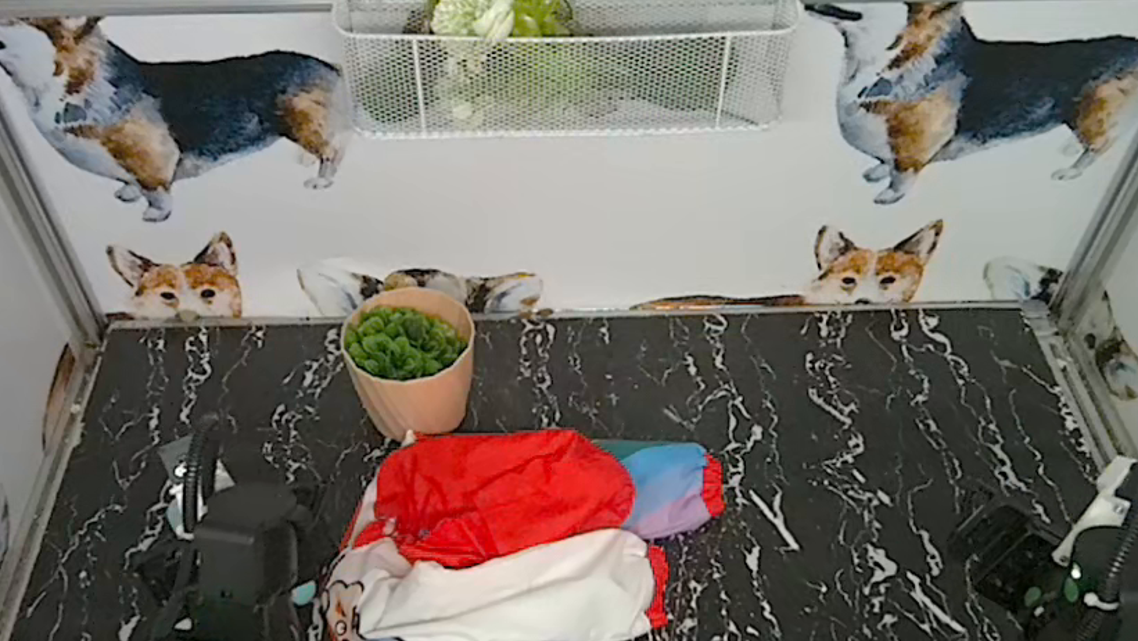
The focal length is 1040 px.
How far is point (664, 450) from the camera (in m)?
1.084
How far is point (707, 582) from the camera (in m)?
1.009
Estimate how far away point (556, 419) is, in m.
1.144
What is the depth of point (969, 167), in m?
1.138
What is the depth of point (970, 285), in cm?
127.0
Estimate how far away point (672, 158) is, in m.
1.127
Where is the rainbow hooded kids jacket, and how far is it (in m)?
(478, 565), 0.923 m
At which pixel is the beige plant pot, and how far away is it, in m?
(404, 409), 1.054 m
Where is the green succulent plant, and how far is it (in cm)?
(391, 344), 104.2 cm
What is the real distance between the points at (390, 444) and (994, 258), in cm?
75.0
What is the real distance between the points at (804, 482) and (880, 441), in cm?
10.8
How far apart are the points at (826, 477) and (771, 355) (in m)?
0.181
